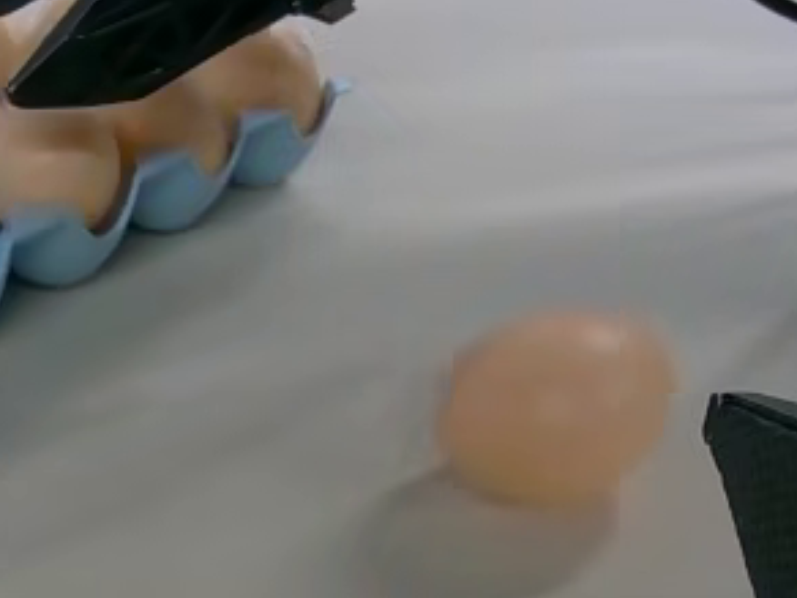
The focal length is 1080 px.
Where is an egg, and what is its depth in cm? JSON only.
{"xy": [558, 405], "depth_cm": 20.1}
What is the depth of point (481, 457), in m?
0.211
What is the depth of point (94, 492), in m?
0.230
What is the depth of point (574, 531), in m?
0.211
